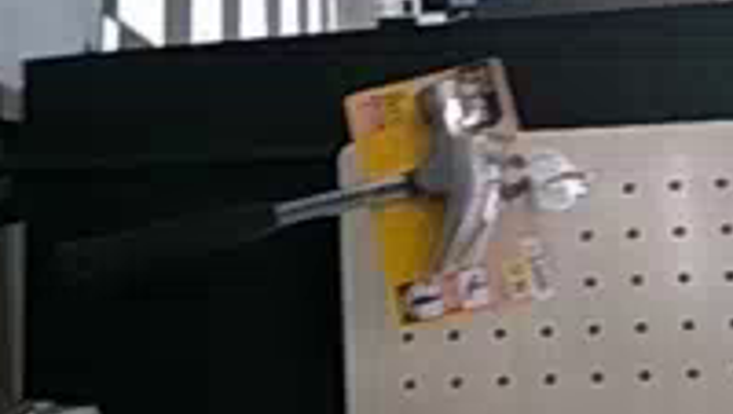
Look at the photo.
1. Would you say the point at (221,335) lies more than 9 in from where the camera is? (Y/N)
Y
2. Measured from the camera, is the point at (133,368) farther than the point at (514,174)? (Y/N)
Y
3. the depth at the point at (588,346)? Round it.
19 in
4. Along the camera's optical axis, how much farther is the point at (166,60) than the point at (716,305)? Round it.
3 in
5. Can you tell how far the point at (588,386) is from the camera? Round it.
19 in
